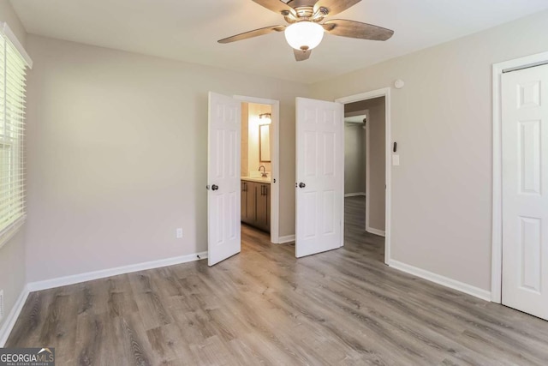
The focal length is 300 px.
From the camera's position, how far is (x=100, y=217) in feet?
10.3

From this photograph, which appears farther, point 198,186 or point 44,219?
point 198,186

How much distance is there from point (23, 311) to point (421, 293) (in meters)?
3.44

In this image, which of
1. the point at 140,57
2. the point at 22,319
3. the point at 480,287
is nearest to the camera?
the point at 22,319

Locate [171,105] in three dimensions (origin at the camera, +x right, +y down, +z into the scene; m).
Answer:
(-1.20, -0.91, 3.49)

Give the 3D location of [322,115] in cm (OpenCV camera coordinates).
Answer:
(65, -90, 398)

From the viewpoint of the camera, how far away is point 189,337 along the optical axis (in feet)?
6.86

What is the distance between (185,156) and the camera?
3604mm

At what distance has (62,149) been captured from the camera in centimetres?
293

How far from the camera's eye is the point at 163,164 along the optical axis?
347 centimetres

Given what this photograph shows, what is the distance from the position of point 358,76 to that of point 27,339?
409cm

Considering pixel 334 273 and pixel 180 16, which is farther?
pixel 334 273

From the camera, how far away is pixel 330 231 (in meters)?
4.14

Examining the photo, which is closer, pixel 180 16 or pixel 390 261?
pixel 180 16

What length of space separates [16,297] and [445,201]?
3912 millimetres

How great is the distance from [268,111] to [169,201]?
292 cm

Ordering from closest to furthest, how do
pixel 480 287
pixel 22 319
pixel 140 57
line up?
pixel 22 319 < pixel 480 287 < pixel 140 57

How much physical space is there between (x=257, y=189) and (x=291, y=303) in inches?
105

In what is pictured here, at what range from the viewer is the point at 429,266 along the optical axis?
3.13 meters

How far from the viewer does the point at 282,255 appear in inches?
155

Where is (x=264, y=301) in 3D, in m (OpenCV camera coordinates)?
(-0.09, 1.04, 2.63)

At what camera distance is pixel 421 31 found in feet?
8.80

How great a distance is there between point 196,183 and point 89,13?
1.96 m
